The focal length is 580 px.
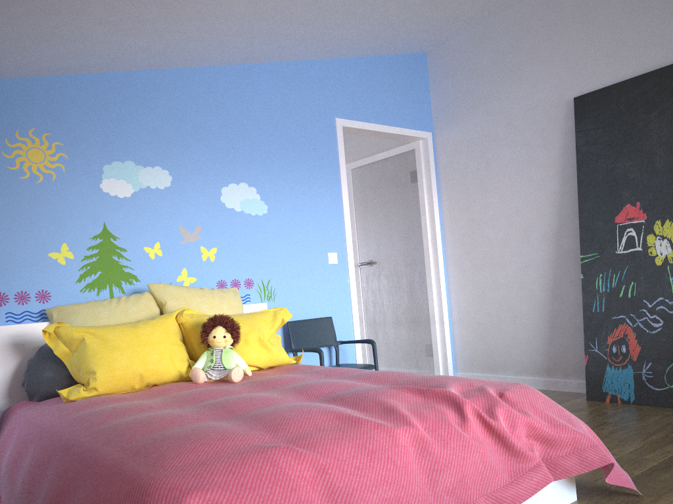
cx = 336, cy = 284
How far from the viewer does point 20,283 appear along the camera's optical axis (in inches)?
117

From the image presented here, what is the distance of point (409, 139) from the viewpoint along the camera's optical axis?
4.89 meters

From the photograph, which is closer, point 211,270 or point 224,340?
point 224,340

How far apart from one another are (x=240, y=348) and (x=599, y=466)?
5.54 ft

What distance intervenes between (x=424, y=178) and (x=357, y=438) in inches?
144

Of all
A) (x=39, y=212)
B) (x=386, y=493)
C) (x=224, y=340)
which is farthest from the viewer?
(x=39, y=212)

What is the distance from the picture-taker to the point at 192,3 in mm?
2701

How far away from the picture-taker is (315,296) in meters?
4.09

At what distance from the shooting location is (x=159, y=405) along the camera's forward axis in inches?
85.7

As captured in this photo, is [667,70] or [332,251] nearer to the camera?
[667,70]

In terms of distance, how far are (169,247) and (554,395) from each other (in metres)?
2.75

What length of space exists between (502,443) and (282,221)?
2508 mm

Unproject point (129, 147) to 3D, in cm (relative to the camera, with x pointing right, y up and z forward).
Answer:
(-120, 79, 336)

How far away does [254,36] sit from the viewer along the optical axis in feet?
11.1

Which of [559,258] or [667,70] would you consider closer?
[667,70]

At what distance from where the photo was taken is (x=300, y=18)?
3.29 metres

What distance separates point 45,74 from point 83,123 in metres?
0.30

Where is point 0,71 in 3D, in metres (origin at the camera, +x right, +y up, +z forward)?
(-1.66, 1.05, 2.88)

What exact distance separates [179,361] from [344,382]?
89 centimetres

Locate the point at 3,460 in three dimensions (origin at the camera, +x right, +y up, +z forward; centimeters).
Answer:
(-134, -71, 235)

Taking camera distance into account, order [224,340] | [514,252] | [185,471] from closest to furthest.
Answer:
[185,471]
[224,340]
[514,252]

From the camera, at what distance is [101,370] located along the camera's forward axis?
252 centimetres

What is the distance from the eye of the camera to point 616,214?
3.67 m
